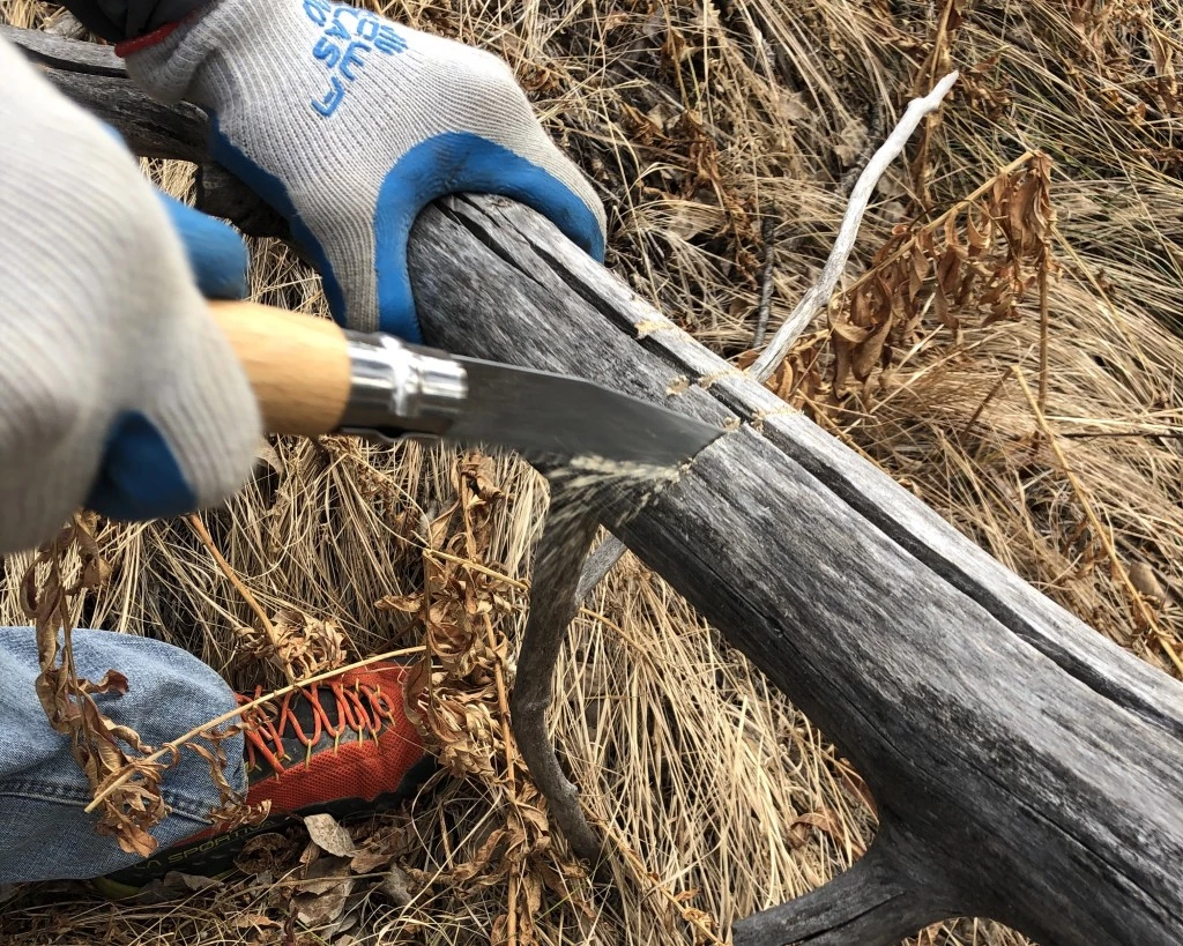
The twig located at 811,296 is at a depth of 68 cm.
